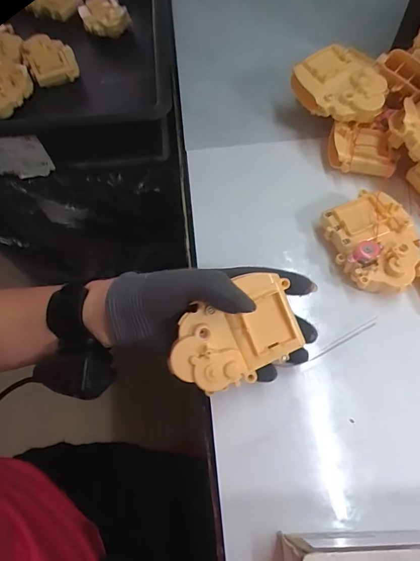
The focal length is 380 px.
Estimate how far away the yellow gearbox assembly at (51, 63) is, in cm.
60.0
